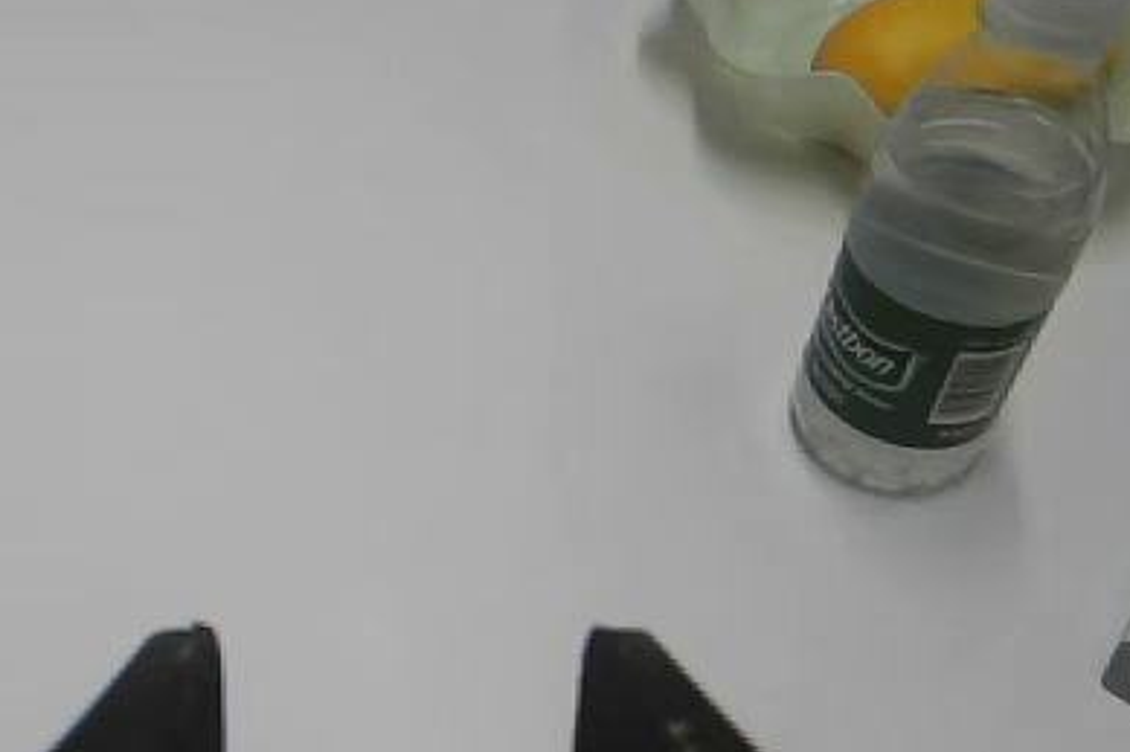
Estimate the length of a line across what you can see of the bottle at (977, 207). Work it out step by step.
True span: about 5.6 cm
Endpoints: (874, 157), (1075, 256)
Span in pixels = sqrt((1075 - 874)^2 + (256 - 157)^2) = 224 px
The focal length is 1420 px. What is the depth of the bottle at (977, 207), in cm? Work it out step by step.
Distance = focal length * true span / span in pixels = 1420 * 5.6 / 224 = 35.5 cm
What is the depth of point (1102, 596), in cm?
41.6
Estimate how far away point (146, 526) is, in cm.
43.0
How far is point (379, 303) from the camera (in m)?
0.49
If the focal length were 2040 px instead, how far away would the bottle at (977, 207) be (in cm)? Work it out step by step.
Distance = focal length * true span / span in pixels = 2040 * 5.6 / 224 = 51.0 cm
